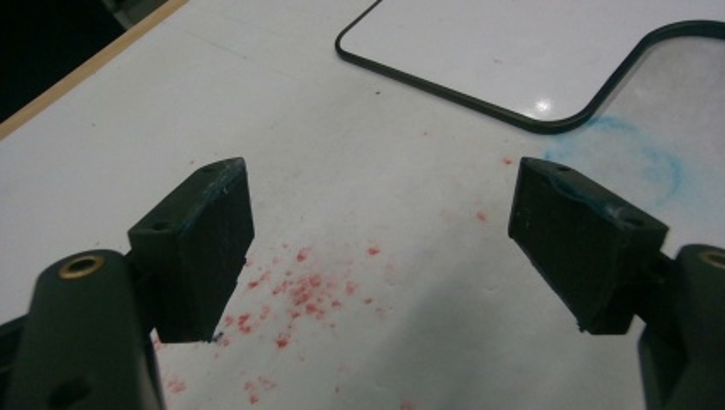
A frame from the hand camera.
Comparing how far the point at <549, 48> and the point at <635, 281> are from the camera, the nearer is the point at <635, 281>.
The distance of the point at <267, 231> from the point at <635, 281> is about 14.3 centimetres.
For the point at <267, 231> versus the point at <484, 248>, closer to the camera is the point at <484, 248>.
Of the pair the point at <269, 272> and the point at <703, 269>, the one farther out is the point at <269, 272>.
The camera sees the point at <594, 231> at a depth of 7.9 centimetres.
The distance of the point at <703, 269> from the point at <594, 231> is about 1.8 centimetres.
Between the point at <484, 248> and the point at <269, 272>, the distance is 9.2 centimetres.
